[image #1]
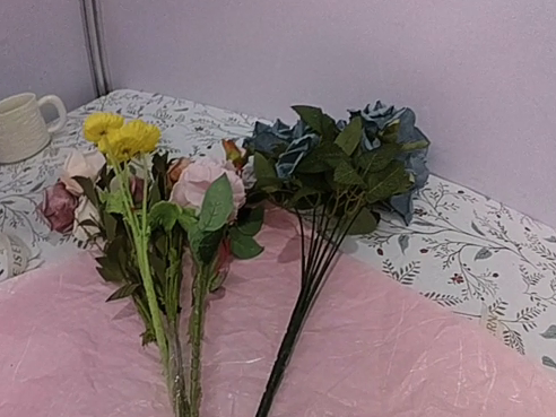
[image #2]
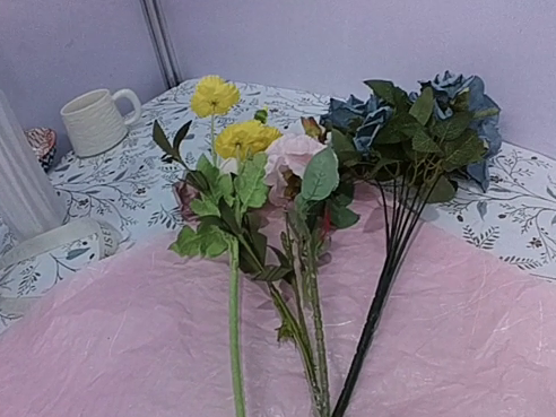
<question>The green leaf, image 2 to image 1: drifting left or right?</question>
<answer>left</answer>
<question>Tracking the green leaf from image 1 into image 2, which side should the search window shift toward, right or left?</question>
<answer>right</answer>
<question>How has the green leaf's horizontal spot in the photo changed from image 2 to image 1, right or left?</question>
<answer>left</answer>
